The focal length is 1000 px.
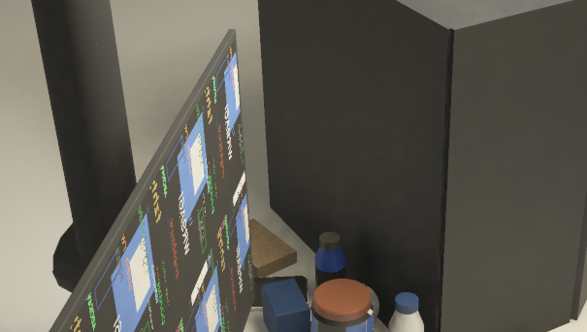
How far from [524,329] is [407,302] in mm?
227

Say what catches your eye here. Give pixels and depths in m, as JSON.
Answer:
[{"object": "jar", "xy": [342, 331], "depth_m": 1.299}, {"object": "block", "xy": [286, 315], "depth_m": 1.385}]

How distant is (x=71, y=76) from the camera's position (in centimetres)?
110.0

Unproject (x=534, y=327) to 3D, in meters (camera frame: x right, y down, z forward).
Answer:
(0.341, 0.229, 1.411)

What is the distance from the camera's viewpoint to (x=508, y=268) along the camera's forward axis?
4.358ft

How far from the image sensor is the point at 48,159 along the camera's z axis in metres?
1.931

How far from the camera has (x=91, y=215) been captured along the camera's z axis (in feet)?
3.915

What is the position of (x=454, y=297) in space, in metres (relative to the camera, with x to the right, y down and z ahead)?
(0.210, 0.172, 1.302)

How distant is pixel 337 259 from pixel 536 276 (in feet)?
0.936

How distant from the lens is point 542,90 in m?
1.213

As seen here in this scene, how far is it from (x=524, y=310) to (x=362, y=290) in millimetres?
238

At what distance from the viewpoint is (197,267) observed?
1.027 metres

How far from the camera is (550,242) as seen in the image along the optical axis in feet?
4.416

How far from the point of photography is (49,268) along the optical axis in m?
1.617
